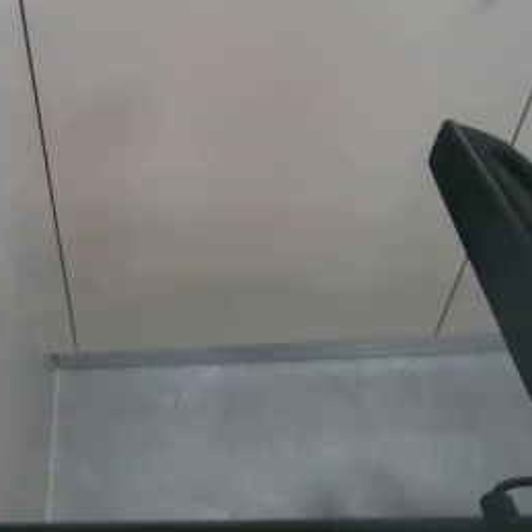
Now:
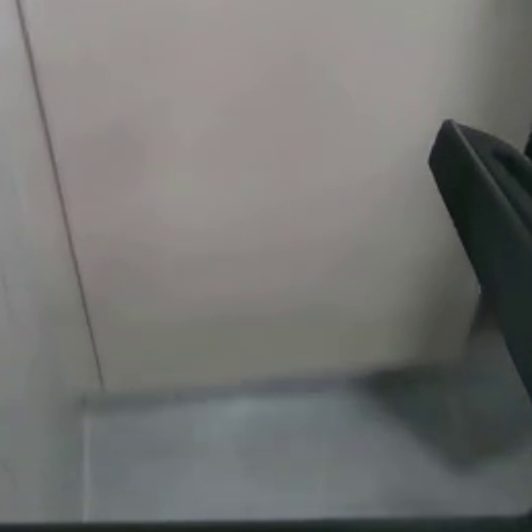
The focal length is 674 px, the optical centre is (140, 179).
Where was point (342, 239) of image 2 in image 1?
[327, 210]
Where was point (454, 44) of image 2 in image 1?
[458, 14]
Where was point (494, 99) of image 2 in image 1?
[494, 79]
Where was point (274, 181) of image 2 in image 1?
[263, 148]
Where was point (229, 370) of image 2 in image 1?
[205, 337]
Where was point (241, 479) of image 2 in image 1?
[213, 445]
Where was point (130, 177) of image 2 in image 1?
[116, 137]
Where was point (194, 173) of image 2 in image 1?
[182, 136]
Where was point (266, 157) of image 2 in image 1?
[257, 122]
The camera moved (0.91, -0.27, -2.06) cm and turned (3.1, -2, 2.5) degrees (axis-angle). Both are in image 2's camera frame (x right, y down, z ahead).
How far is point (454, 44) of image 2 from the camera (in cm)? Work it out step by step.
In image 1: (458, 14)
Lens distortion: small
Corrected for the turn = (458, 14) rotated by (-3.1, 2, -2.5) degrees = (476, 36)
Disparity in x = 476 − 454 = 22 px
Pixels from centre = 476 − 140 = 336 px
Depth = (focal length × move right − pixels from centre × move ahead) ÷ disparity = (674 × 0.91 − 336 × (-2.06)) ÷ 22 = (613.34 − (-692.16)) ÷ 22 = 1305.5 ÷ 22 = 59.3 cm
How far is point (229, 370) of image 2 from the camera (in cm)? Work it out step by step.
In image 1: (205, 337)
Lens distortion: small
Corrected for the turn = (205, 337) rotated by (-3.1, 2, -2.5) degrees = (238, 373)
Disparity in x = 238 − 229 = 9 px, too small to triangulate
Estimated depth ≈ 87.2 cm
